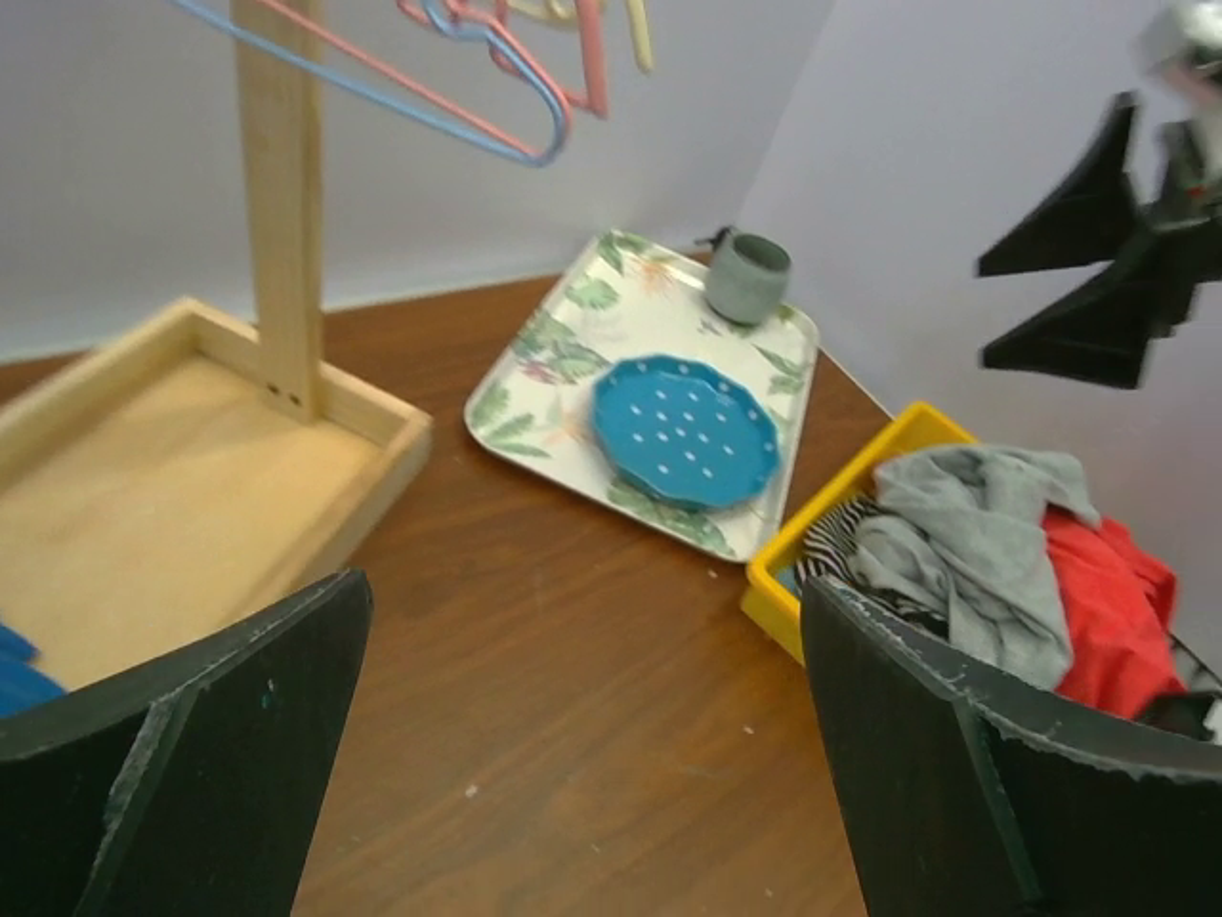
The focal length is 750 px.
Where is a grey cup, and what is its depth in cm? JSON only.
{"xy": [749, 272], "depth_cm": 85.7}
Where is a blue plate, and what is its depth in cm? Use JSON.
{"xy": [680, 428], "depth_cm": 74.3}
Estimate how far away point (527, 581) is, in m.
0.596
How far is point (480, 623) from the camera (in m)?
0.560
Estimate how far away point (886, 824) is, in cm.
10.1
